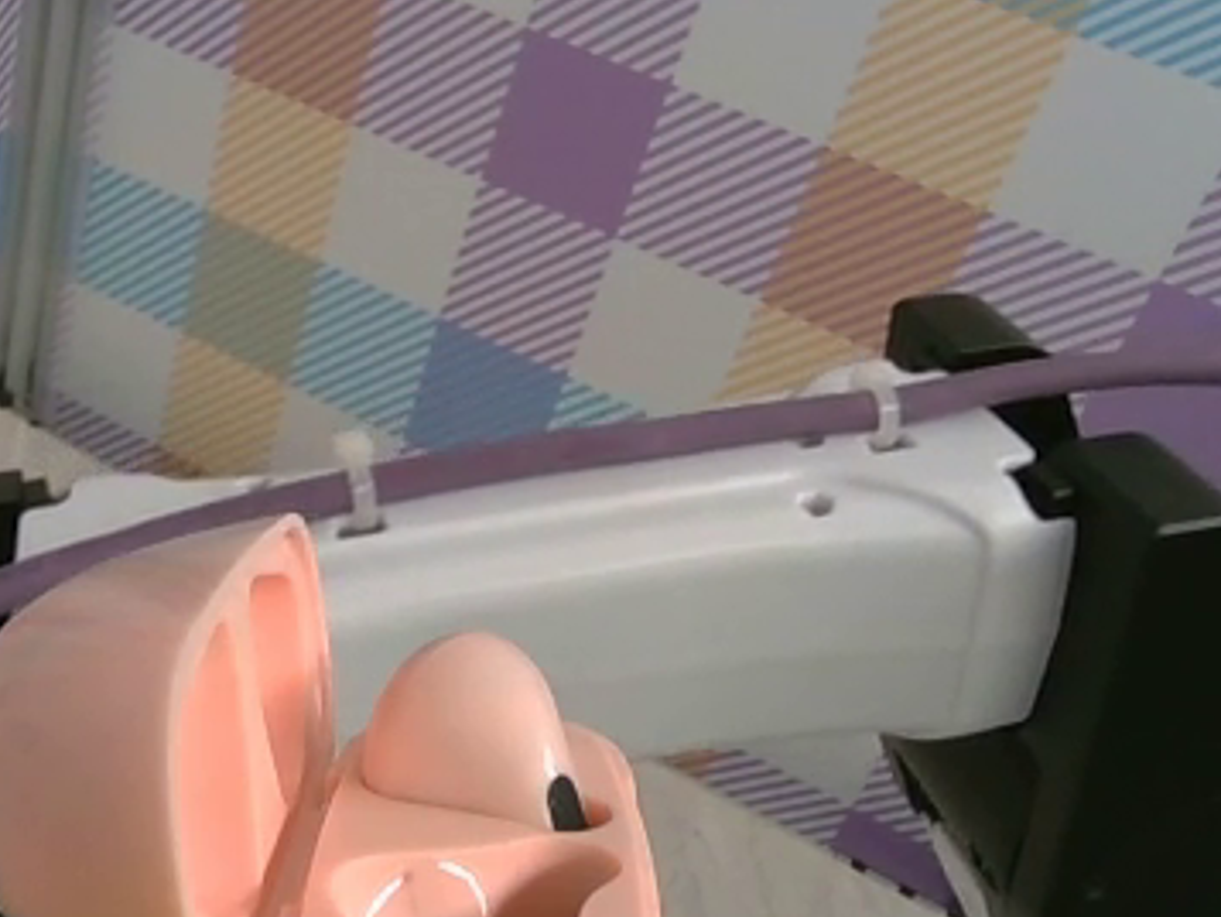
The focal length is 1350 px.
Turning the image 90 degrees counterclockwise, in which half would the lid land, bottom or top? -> bottom
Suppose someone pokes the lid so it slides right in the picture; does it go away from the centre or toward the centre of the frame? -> toward the centre
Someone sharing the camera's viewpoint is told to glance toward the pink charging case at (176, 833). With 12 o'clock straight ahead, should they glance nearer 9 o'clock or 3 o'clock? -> 9 o'clock
